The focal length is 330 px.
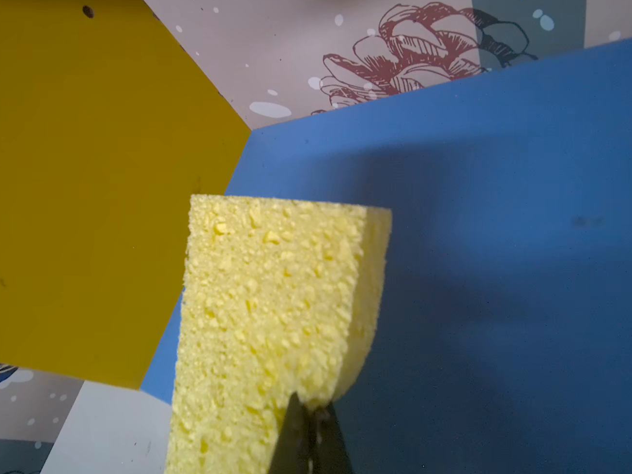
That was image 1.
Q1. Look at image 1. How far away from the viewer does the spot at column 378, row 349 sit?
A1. 5.6 in

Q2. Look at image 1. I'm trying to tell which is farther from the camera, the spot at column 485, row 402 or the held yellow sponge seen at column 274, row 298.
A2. the spot at column 485, row 402

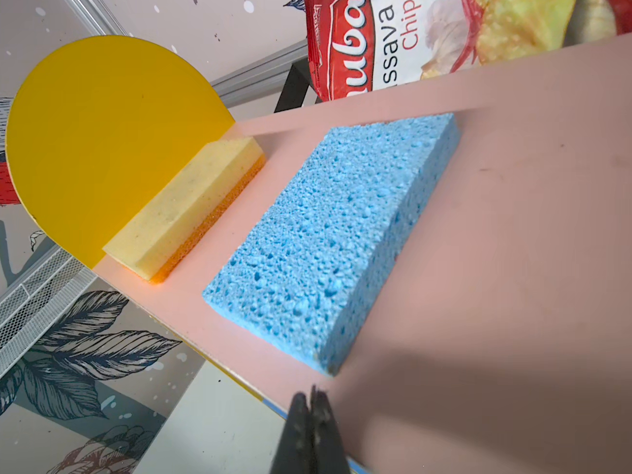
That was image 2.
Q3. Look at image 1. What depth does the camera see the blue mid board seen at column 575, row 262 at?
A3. 4.8 in

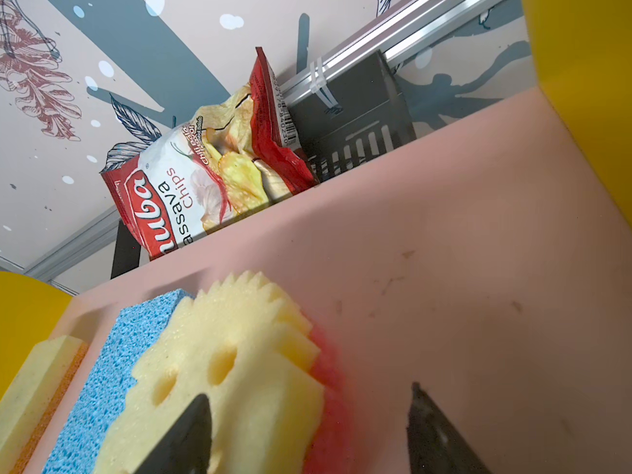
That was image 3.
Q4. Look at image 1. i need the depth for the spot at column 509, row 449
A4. 4.3 in

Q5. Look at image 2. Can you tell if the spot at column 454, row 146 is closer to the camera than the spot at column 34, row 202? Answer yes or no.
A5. yes

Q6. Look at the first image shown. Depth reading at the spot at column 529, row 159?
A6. 5.8 in

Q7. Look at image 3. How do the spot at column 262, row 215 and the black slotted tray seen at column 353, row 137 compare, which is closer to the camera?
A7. the spot at column 262, row 215

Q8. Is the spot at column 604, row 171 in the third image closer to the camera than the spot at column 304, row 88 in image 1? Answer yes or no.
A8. yes

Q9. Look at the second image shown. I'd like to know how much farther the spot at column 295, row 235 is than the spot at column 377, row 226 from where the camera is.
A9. 0.8 in

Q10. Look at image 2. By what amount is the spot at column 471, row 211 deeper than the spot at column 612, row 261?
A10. 1.3 in

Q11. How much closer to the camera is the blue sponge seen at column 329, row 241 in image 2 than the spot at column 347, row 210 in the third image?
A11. 2.2 in

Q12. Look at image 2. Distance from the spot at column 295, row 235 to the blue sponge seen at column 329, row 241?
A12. 0.8 in

